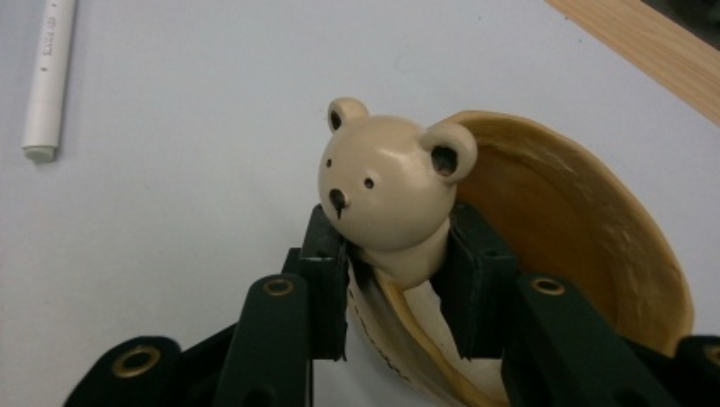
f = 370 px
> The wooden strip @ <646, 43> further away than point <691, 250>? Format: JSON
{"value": true}
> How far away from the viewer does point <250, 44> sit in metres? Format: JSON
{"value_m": 0.212}
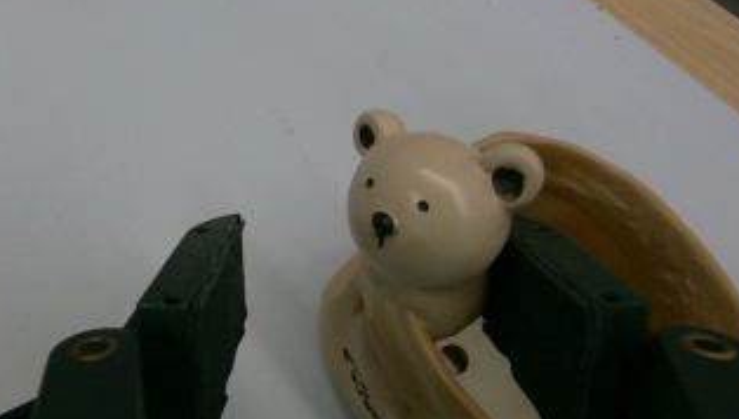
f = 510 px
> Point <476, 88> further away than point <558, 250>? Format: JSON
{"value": true}
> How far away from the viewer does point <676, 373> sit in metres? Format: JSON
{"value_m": 0.064}
